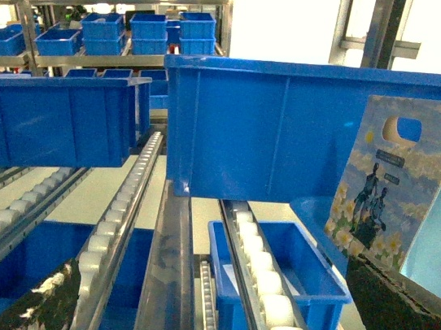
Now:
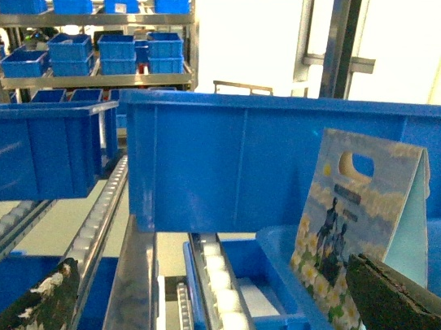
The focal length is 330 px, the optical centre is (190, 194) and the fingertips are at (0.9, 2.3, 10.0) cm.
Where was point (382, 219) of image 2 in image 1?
[427, 179]
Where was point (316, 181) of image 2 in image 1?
[356, 148]
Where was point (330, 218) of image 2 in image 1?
[370, 183]
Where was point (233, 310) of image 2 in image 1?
[268, 268]
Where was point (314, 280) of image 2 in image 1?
[348, 244]
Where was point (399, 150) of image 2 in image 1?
out of view
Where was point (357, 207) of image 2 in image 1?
[400, 170]
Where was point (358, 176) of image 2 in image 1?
[403, 141]
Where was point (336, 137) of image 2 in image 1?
[382, 103]
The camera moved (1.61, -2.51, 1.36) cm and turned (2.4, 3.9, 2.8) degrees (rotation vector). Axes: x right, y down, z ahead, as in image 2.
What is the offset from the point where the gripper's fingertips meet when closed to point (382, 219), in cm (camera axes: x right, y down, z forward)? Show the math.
In image 1: (427, 179)
Lens distortion: small
Corrected for the turn = (427, 179) rotated by (-2.4, -3.9, -2.8) degrees = (394, 183)
Parallax in y = 183 - 219 = -36 px
Pixels from centre = 183 - 194 = -11 px
Depth = (focal length · move down - pixels from centre · move ahead) / parallax = (330 · (-2.51) - (-11) · 1.36) / (-36) = (-828.3 - (-14.96)) / (-36) = -813.34 / (-36) = 22.6 cm
Right of the camera ≈ 13.3 cm
Down from the camera ≈ 1.8 cm
From the fingertips = (right, down, depth) - fingertips = (13.3, 1.8, 22.6) - (0.9, 2.3, 10.0) = (12.4, -0.5, 12.6) cm
Would the fingertips close on that exact spot? no
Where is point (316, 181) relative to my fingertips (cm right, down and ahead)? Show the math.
In image 1: (356, 148)
Lens distortion: small
Corrected for the turn = (356, 148) rotated by (-2.4, -3.9, -2.8) degrees = (326, 156)
Parallax in y = 156 - 181 = -25 px
Pixels from centre = 156 - 194 = -38 px
Depth = (focal length · move down - pixels from centre · move ahead) / parallax = (330 · (-2.51) - (-38) · 1.36) / (-25) = (-828.3 - (-51.68)) / (-25) = -776.62 / (-25) = 31.1 cm
Right of the camera = (x - centre x) · depth / focal length = (316 - 190) · 31.1 / 330 = 11.9 cm
Down from the camera = (y - centre y) · depth / focal length = (181 - 194) · 31.1 / 330 = -1.2 cm
From the fingertips = (right, down, depth) - fingertips = (11.9, -1.2, 31.1) - (0.9, 2.3, 10.0) = (11.0, -3.5, 21.1) cm
Would the fingertips close on that exact spot? no
